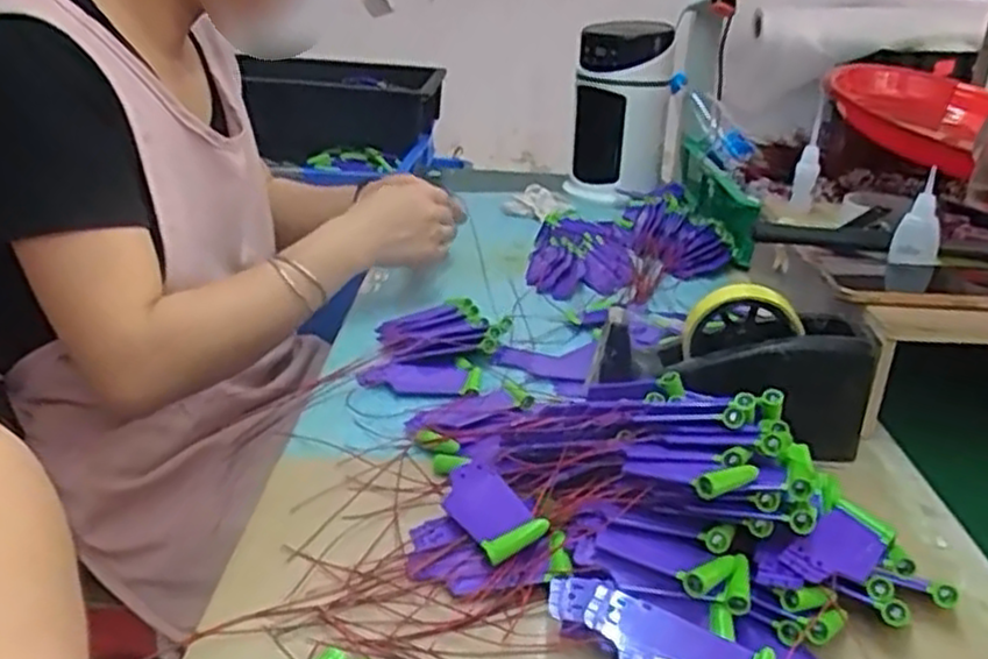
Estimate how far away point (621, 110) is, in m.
1.096
